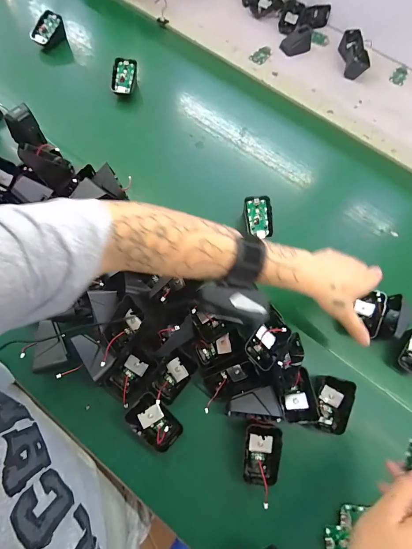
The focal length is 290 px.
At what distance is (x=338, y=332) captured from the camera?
0.445 metres

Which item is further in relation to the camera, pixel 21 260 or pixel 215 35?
pixel 215 35

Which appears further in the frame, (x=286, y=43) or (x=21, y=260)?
(x=286, y=43)

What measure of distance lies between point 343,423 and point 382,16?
0.887m

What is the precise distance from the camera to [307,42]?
26.23 inches

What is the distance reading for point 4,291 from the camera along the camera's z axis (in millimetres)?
198

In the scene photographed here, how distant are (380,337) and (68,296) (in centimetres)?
42.9

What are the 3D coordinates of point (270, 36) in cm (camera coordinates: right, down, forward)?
(15.0, -55.4, 67.6)

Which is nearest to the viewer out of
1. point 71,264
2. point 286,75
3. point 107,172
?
point 71,264

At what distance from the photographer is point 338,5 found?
698 millimetres

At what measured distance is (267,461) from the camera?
36.1 cm

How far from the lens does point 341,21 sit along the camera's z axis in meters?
0.710

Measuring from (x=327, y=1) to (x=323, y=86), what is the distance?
25.6cm

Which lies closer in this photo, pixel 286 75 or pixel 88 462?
pixel 88 462

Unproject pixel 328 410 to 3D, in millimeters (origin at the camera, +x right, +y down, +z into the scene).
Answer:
(160, 178, 379)

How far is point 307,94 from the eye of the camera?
2.058 feet

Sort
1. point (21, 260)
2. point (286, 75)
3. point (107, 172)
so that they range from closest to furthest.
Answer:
1. point (21, 260)
2. point (107, 172)
3. point (286, 75)

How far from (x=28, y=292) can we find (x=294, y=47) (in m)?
0.769

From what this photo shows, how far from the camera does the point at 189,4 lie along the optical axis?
0.731 meters

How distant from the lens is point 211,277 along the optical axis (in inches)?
11.74

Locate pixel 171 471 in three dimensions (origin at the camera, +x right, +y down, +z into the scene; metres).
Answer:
(-0.043, 0.249, 0.368)

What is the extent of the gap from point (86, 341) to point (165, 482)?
20.3 centimetres

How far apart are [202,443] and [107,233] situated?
0.296m
